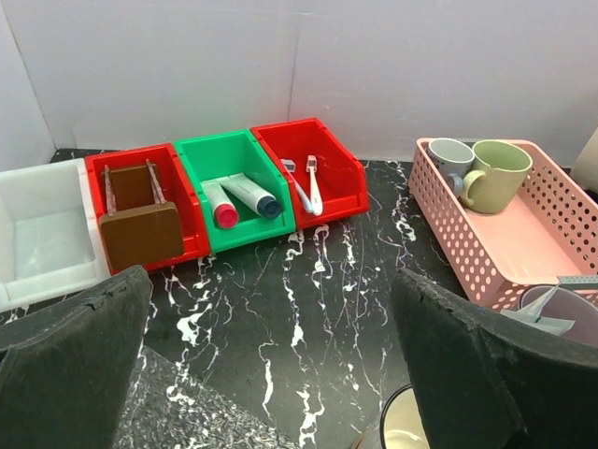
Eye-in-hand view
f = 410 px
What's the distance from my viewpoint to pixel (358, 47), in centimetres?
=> 62.5 centimetres
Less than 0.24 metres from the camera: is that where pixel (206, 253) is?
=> no
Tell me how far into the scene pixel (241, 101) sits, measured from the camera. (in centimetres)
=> 66.0 centimetres
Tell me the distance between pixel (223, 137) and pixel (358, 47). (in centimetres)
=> 24.8 centimetres
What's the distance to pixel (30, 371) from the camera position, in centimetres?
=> 7.4 centimetres
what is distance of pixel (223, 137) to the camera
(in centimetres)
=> 60.2 centimetres
